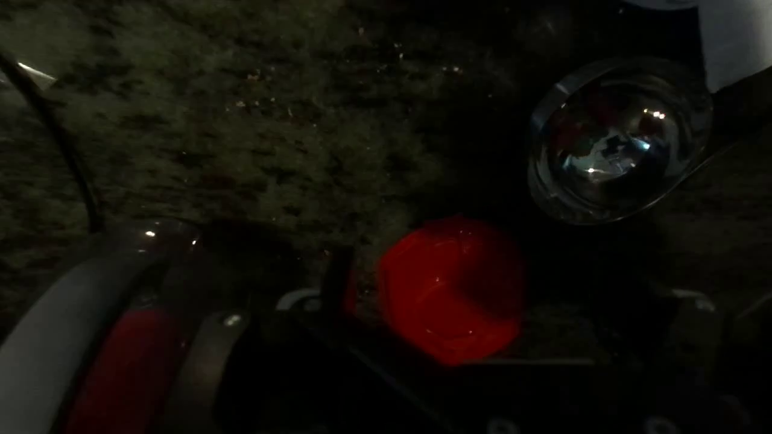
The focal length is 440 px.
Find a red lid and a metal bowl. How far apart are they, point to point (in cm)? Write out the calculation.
Red lid: pixel (451, 282), depth ≈ 41.6 cm
Metal bowl: pixel (620, 119), depth ≈ 30.0 cm
Difference in the image plane ≈ 16.0 cm
Depth difference = 41.6 − 30.0 = 11.6 cm
Straight-line distance = √(difference in the image plane² + depth difference²) = √(16.0² + 11.6²) = 19.8 cm
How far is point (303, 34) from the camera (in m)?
0.28
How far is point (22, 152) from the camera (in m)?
0.31
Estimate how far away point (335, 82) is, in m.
0.30
